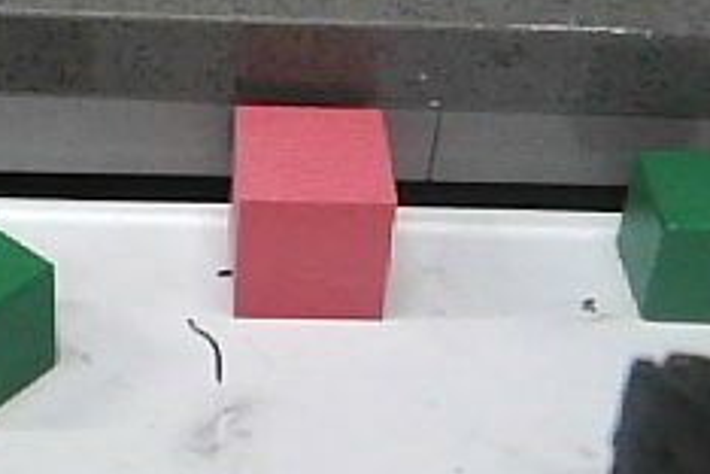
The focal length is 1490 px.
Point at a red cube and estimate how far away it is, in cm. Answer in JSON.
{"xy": [314, 199], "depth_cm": 54.7}
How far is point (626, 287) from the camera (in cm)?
60.2
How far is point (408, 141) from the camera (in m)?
0.623
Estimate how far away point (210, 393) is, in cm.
54.7
